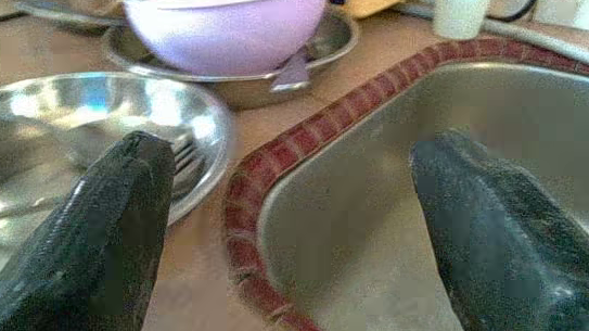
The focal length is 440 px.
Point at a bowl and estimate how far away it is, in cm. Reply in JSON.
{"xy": [263, 9], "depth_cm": 24.5}
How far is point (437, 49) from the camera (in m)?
0.36
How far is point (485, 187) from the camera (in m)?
0.07
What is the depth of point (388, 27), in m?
0.40
